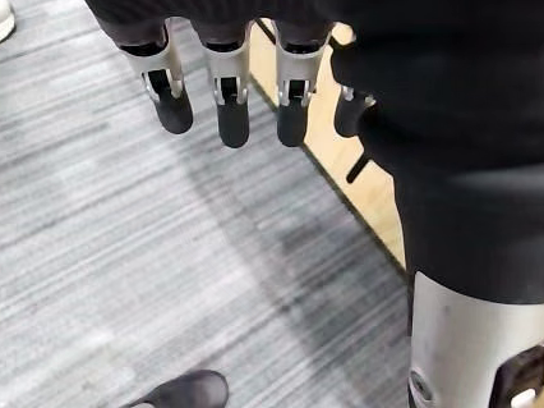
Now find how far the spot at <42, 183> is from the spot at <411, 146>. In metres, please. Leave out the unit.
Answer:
0.733
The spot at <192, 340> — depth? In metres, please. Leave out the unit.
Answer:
0.599
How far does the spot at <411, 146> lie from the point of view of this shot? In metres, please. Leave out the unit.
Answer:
0.070
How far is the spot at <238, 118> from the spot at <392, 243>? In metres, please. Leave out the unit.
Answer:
0.516
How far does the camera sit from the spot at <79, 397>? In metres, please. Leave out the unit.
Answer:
0.534
